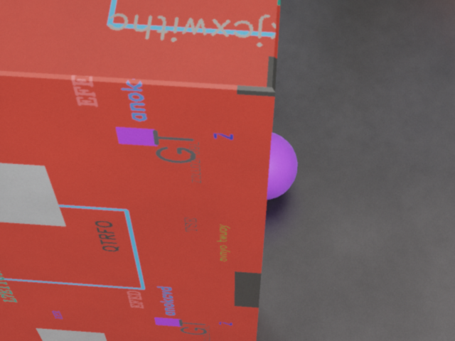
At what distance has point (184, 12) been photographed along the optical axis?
0.220 meters

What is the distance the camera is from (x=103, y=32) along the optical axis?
8.55 inches

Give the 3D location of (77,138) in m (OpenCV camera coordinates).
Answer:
(-0.040, -0.009, 0.233)

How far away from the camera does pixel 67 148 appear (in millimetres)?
239

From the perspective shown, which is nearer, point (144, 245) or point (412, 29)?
point (144, 245)

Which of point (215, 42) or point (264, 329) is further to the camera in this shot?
point (264, 329)

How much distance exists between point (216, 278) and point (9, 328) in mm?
112

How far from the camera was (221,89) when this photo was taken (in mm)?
210

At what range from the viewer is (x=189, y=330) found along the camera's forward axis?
1.163 feet

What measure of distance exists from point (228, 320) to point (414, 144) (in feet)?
0.786

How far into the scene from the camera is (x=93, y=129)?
0.229m

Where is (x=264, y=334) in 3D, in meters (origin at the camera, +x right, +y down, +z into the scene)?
(0.020, 0.089, 0.476)

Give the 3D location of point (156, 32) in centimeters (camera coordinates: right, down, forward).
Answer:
(-1.8, -3.4, 21.7)

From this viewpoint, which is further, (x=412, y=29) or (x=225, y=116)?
(x=412, y=29)

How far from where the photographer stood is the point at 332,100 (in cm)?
55.5

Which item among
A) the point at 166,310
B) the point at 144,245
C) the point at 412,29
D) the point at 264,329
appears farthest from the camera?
the point at 412,29

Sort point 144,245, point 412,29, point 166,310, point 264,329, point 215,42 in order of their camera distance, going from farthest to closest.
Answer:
1. point 412,29
2. point 264,329
3. point 166,310
4. point 144,245
5. point 215,42

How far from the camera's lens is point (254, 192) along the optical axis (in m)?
0.251

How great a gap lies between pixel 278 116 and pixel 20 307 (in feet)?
0.815

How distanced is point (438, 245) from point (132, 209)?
282mm

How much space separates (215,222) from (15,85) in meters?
0.082

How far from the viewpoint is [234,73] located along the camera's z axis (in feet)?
0.691

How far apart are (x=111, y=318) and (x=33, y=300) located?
0.105 feet
